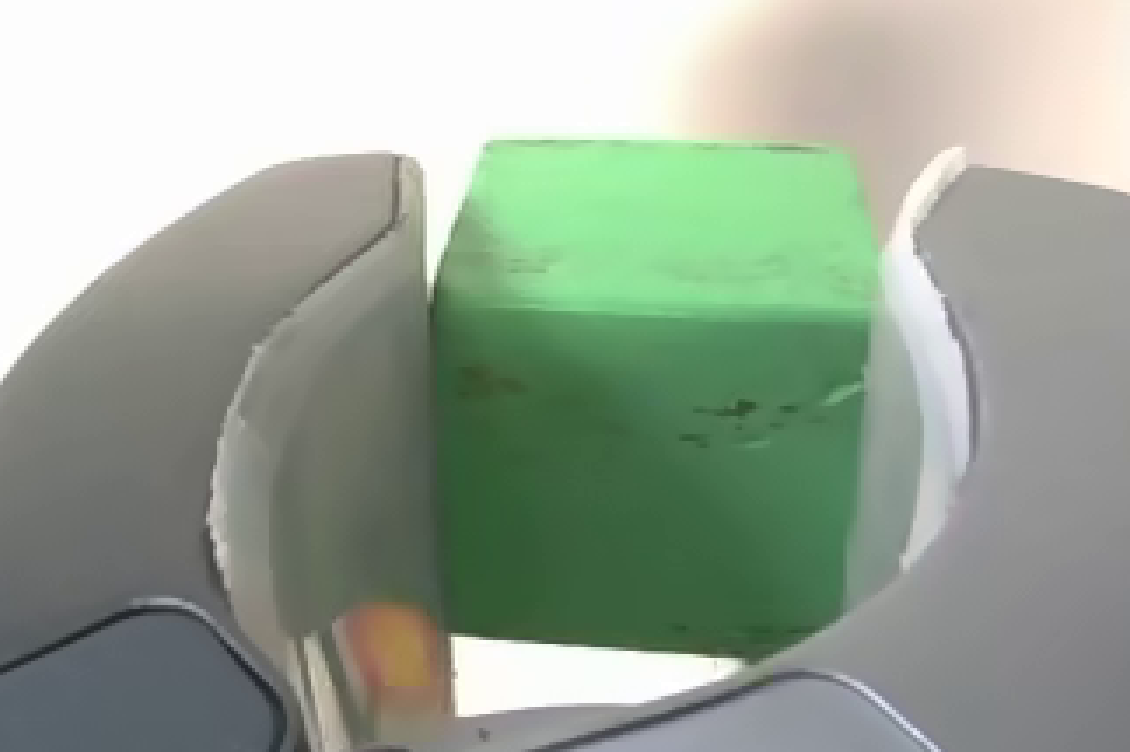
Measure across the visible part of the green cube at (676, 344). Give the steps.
Physical size ≈ 5.0 cm
Edge pixels: (676, 141), (676, 652)
Apparent size = 652 − 141 = 511 px
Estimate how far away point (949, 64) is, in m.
0.259
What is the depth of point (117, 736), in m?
0.068
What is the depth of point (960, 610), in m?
0.065
